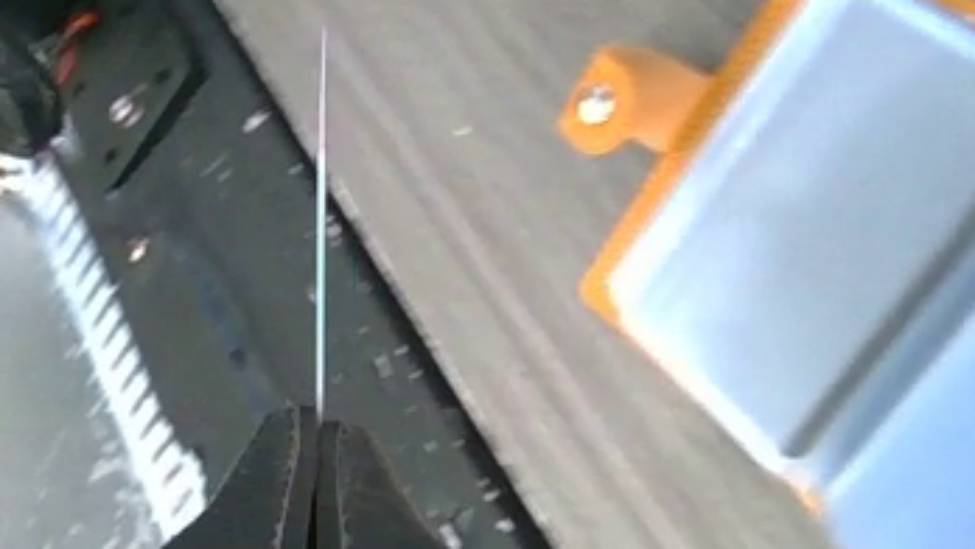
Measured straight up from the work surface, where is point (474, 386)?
0 mm
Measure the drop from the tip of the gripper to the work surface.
159 mm
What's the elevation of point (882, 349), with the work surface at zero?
15 mm
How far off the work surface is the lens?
262 mm
